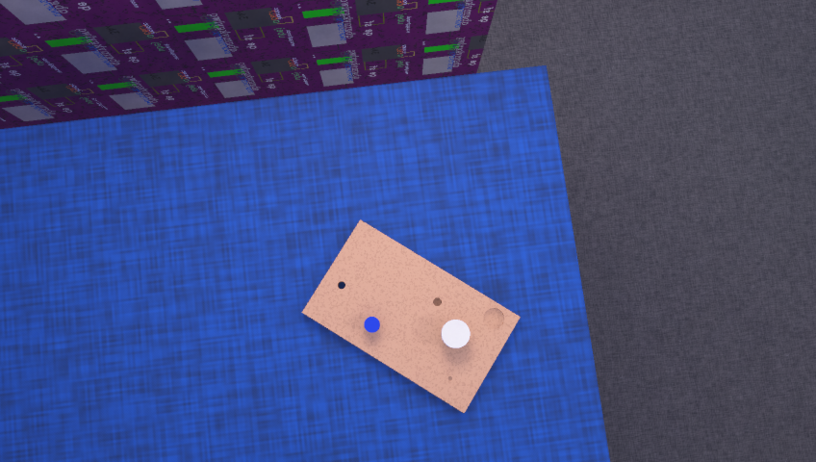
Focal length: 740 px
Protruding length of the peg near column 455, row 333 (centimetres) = 1.8
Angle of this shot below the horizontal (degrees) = 81
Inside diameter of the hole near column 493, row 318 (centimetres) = 2.4
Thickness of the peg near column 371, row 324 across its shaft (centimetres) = 1.8
